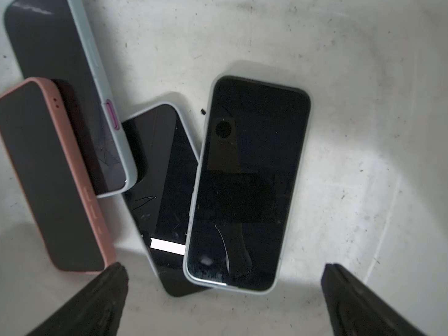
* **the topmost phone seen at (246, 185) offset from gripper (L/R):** right by 1.5 cm
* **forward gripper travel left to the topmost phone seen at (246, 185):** 6.4 cm
